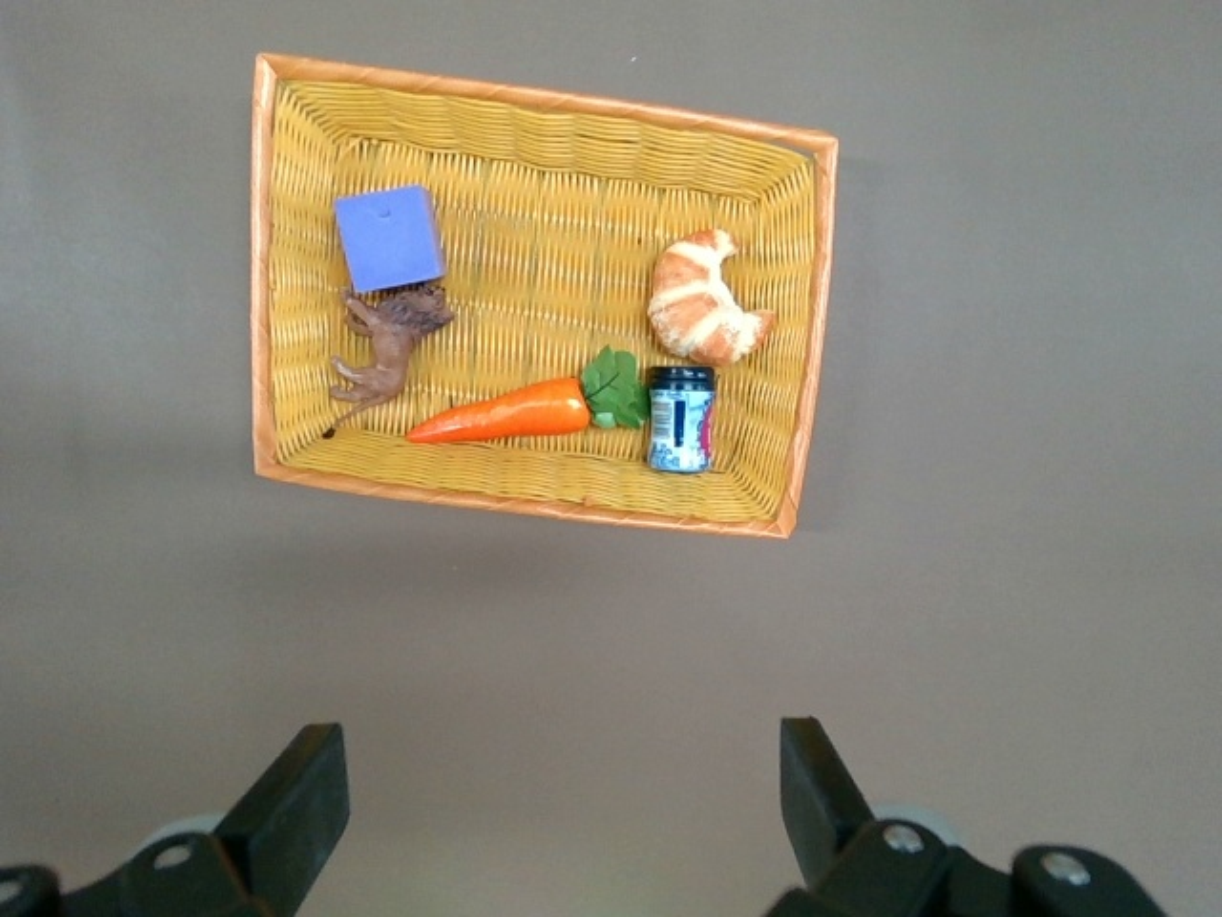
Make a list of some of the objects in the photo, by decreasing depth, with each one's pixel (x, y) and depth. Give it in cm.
yellow wicker basket: [554, 211], 55.9 cm
orange toy carrot: [608, 392], 54.7 cm
brown lion figurine: [405, 318], 53.9 cm
blue jar: [682, 398], 53.8 cm
croissant: [692, 312], 53.0 cm
blue block: [388, 237], 49.9 cm

